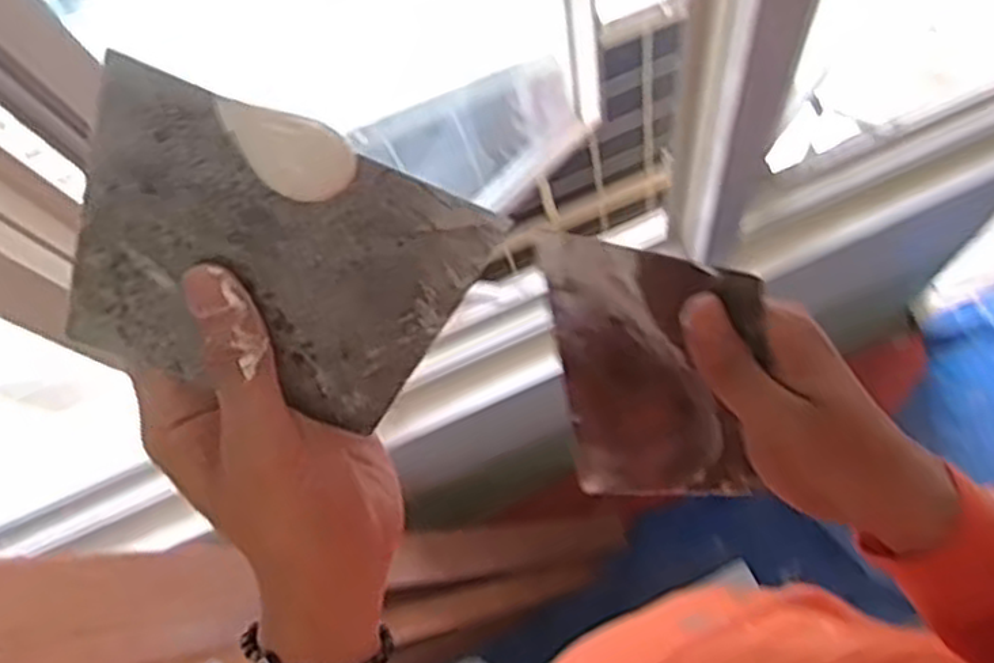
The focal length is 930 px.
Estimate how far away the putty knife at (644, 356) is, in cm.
40.7
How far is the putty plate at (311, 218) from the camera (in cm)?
33.2
